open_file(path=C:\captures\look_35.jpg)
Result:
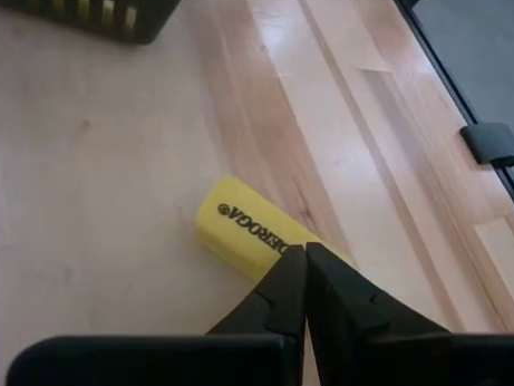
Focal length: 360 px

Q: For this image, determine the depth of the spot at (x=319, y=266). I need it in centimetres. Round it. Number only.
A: 9
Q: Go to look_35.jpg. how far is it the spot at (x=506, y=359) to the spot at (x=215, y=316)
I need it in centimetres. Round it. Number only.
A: 10
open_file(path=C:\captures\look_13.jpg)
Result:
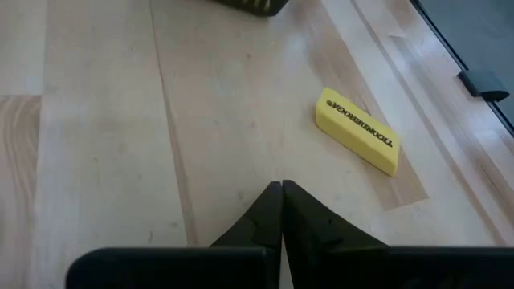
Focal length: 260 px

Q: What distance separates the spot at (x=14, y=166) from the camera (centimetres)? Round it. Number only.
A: 9
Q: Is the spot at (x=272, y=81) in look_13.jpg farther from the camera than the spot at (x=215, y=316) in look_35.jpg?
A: Yes.
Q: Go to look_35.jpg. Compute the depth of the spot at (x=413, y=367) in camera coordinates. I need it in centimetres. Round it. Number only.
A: 4
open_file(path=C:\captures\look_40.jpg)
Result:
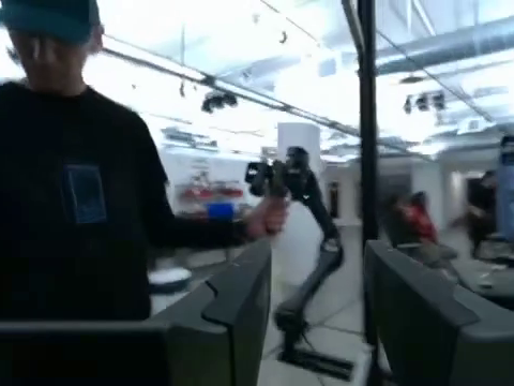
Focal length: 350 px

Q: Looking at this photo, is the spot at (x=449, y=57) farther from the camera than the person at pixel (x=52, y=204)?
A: Yes.
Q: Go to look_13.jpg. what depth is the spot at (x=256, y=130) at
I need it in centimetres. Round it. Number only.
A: 13
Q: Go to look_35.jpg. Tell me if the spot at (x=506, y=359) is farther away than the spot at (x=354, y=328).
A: No.
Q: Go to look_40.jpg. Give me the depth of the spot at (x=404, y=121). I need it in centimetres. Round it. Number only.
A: 430
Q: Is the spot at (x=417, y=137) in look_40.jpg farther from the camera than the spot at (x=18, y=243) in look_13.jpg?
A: Yes.
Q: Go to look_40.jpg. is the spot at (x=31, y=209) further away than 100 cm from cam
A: No.
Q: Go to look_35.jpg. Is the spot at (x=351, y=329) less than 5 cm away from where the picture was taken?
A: No.
